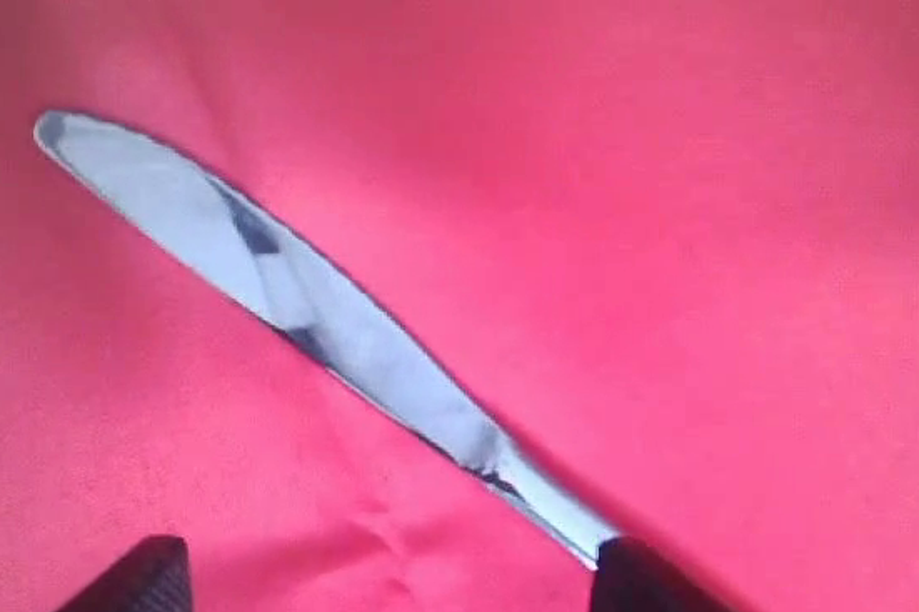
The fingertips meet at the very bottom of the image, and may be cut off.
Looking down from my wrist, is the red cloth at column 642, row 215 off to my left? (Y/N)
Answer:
N
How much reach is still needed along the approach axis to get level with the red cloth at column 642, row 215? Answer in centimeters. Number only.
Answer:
6.1
